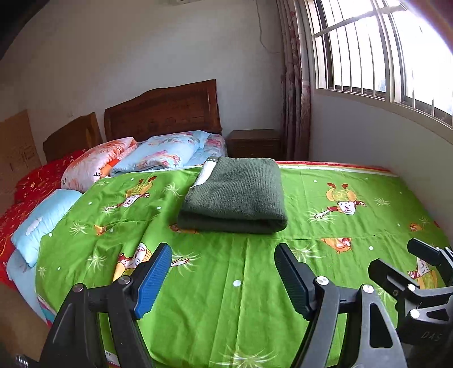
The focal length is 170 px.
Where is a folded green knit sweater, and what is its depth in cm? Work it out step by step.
Pixel: (234, 195)
Opposite edges: (187, 194), (283, 197)
Size in the image = sqrt((283 - 187)**2 + (197 - 194)**2) = 96 px
Real size ~ 19.9 cm
Depth = focal length * real size / size in the image = 170 * 19.9 / 96 = 35.2 cm
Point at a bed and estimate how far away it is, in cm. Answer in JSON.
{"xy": [255, 283], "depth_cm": 23.5}
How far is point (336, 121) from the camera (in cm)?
86.4
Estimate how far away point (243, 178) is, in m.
0.378
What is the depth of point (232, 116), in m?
1.685
